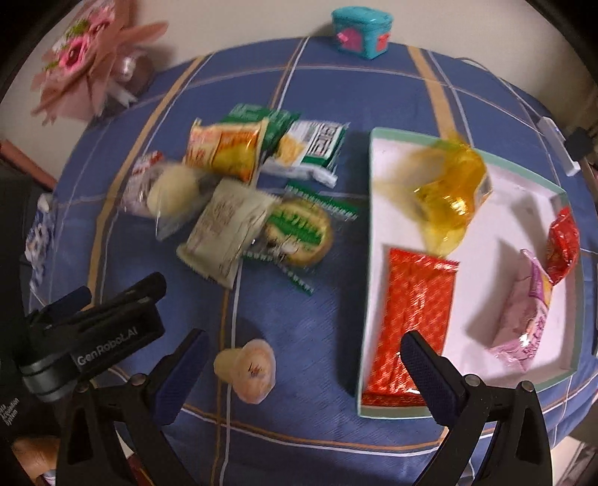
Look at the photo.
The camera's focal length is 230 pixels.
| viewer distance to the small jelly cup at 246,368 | 14.2 cm |
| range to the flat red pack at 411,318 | 15.0 cm |
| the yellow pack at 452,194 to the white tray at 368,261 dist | 7.9 cm |
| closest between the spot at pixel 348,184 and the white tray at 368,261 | the white tray at 368,261 |
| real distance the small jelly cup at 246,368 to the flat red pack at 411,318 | 12.1 cm |
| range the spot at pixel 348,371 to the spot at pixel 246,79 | 37.4 cm |
